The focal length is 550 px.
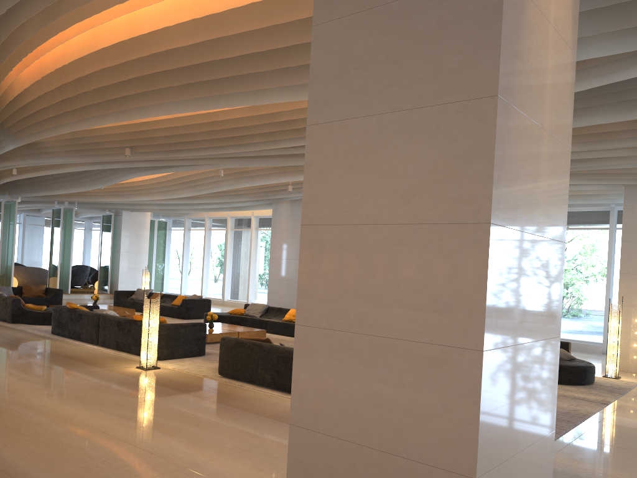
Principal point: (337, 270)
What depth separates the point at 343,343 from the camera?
10.6 ft

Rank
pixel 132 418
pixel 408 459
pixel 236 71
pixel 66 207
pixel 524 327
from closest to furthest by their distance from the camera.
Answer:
pixel 408 459 < pixel 524 327 < pixel 132 418 < pixel 236 71 < pixel 66 207

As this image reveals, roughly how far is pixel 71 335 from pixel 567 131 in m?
9.77

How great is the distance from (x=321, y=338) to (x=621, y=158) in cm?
713

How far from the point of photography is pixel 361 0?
3.23m

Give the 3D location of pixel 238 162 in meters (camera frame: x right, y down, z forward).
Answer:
(-1.85, -2.03, 10.28)

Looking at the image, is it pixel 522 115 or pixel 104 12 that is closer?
pixel 522 115

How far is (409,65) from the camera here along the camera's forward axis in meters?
3.01

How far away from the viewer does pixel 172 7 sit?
17.8ft

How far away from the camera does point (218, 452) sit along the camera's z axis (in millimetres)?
4696

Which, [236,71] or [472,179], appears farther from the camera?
[236,71]

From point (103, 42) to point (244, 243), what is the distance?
15.3 metres

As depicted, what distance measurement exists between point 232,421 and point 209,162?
20.3ft

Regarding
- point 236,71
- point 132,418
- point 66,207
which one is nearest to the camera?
point 132,418

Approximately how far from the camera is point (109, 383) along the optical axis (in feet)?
23.2

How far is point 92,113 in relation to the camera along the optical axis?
7.78m

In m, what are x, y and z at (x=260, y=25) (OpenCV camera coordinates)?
(-0.72, -2.30, 5.17)

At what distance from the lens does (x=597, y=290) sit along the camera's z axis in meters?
13.4

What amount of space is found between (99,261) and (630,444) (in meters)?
21.1

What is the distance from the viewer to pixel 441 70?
2.89 metres

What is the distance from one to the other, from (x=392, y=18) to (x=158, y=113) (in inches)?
197

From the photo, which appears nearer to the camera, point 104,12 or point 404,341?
point 404,341

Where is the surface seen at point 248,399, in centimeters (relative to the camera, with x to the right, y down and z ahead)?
(-107, 155, 662)
